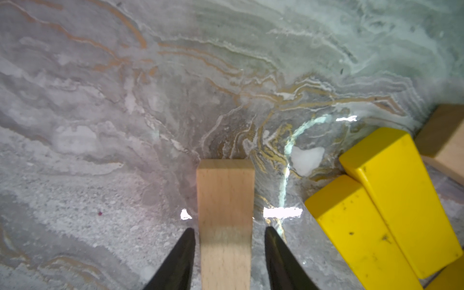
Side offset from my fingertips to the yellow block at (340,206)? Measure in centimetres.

Right 5.9 centimetres.

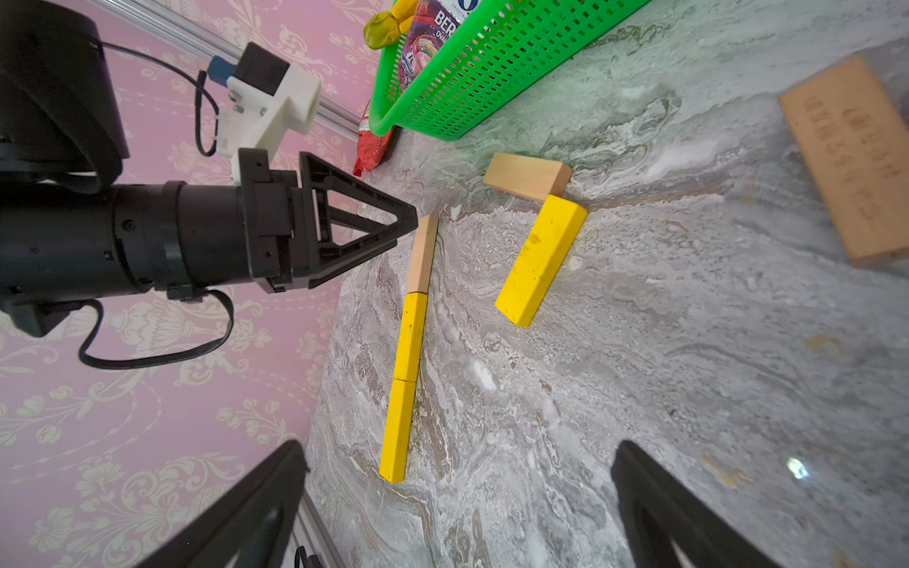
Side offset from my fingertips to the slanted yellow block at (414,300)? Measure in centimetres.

Left 4.7 centimetres.

